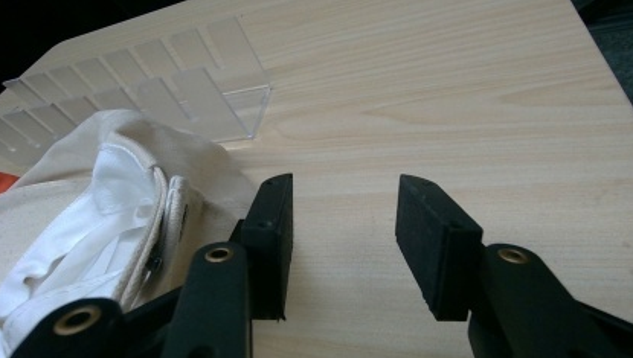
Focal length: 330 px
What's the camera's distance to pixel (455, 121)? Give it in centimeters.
20.4 cm
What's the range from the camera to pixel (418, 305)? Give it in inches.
5.8 in
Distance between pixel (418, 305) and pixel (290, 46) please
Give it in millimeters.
267 mm
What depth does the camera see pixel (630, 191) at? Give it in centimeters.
14.8 cm
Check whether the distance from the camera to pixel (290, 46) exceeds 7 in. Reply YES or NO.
YES
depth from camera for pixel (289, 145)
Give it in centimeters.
24.1 cm
